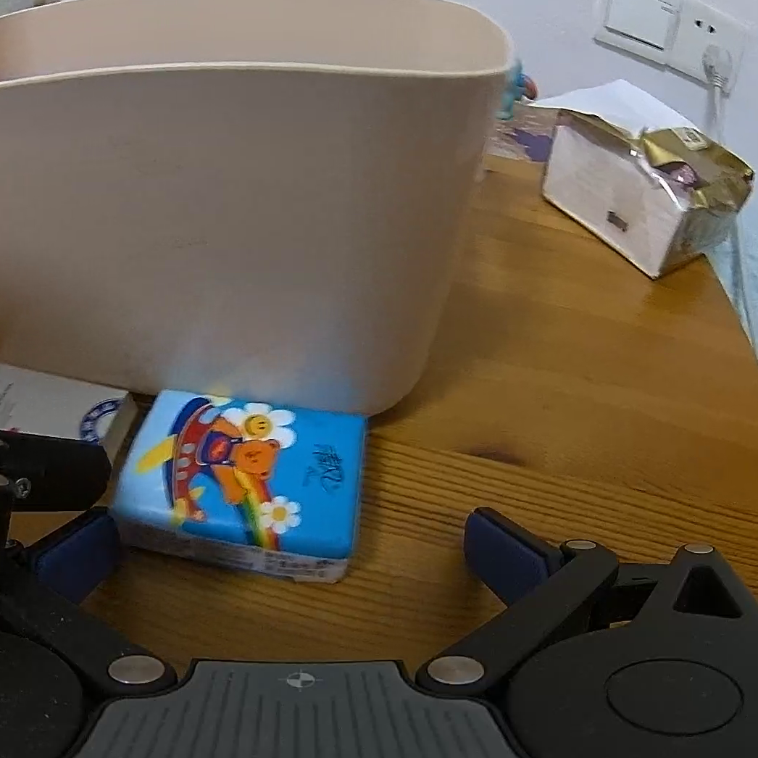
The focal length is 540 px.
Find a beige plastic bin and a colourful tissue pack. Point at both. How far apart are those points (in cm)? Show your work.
Beige plastic bin: at (217, 190), depth ~ 10.6 cm
Colourful tissue pack: at (222, 480), depth ~ 14.6 cm
Difference across the image ~ 6.7 cm
Depth difference = 14.6 - 10.6 = 4.0 cm
Distance = sqrt(difference across the image**2 + depth difference**2) = sqrt(6.7**2 + 4.0**2) = 7.8 cm
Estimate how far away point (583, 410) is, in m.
0.192
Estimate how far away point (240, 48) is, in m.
0.254
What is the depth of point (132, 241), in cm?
12.0
